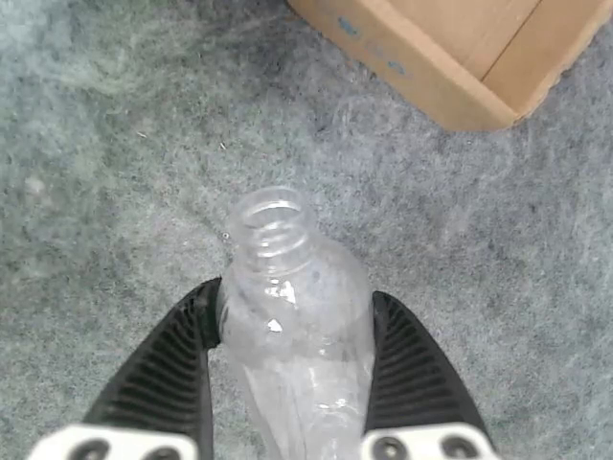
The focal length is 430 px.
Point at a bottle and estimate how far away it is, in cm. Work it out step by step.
Pixel: (294, 307)
Opposite edges: (219, 323), (372, 323)
Span in pixels = 372 − 219 = 153 px
Actual span ≈ 4.4 cm
Distance from the camera = focal length × actual span ÷ span in pixels = 430 × 4.4 ÷ 153 = 12.4 cm
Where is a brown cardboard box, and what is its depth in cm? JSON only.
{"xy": [477, 62], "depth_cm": 17.9}
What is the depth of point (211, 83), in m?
0.176
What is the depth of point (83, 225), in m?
0.183
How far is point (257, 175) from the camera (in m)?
0.185
